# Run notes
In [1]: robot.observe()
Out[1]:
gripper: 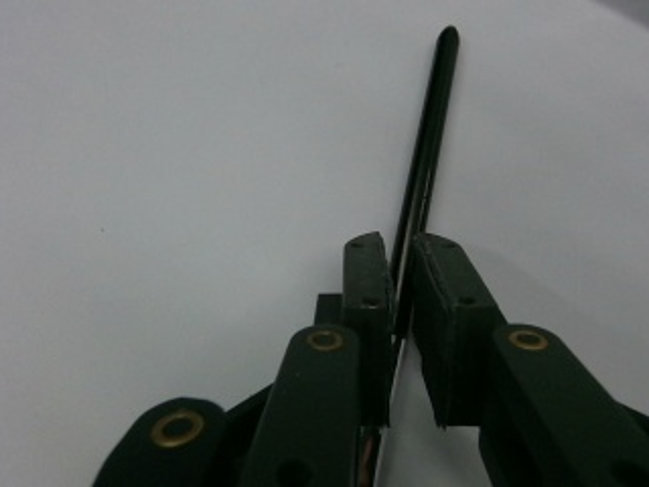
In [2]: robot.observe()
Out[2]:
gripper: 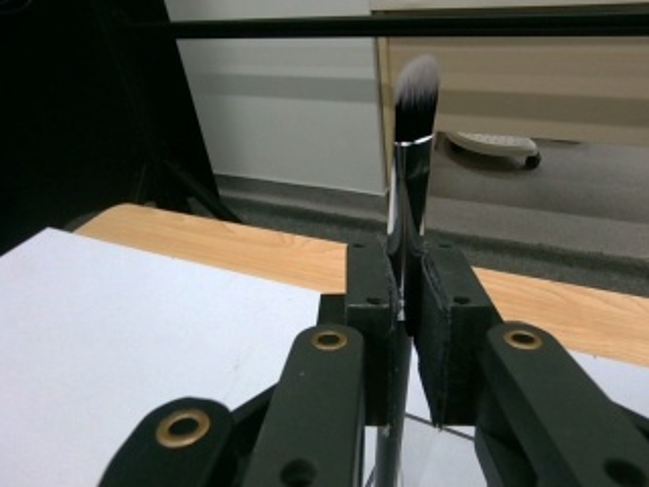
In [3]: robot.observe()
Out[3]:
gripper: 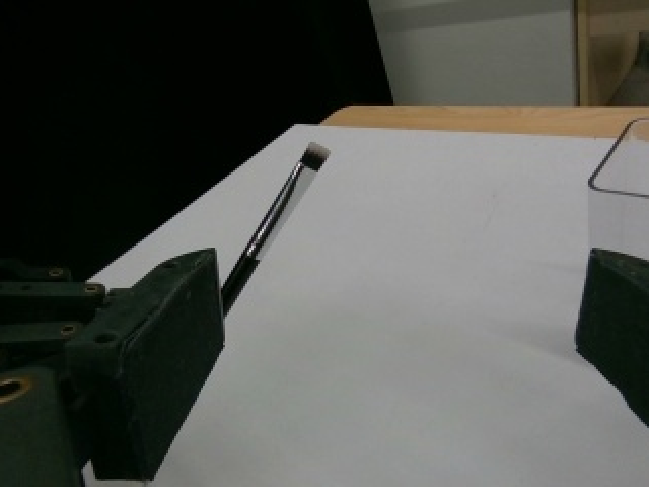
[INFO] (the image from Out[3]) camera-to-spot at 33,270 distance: 7.6 in
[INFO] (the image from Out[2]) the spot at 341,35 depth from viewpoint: 39.3 in
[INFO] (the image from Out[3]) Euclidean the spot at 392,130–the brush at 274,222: 15.4 in
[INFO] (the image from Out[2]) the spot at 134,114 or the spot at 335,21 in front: The spot at 335,21
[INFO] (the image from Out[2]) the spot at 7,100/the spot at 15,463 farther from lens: The spot at 7,100
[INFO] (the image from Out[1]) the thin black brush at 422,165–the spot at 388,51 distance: 1.8 in
